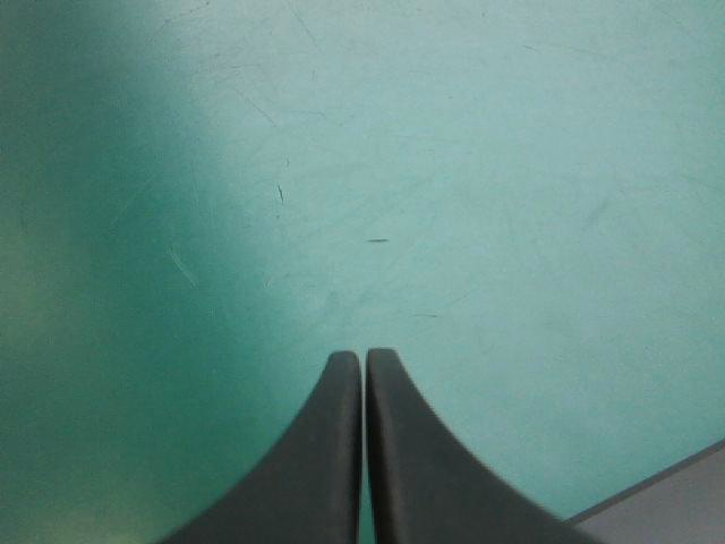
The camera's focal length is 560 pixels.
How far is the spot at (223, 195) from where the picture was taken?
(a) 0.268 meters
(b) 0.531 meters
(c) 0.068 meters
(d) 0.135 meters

(a) 0.268 meters

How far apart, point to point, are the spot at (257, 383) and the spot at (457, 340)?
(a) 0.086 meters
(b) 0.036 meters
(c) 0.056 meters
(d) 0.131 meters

(a) 0.086 meters

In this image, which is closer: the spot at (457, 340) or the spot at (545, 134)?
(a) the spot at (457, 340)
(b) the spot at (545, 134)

(a) the spot at (457, 340)

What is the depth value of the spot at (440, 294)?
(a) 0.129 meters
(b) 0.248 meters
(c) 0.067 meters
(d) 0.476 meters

(b) 0.248 meters

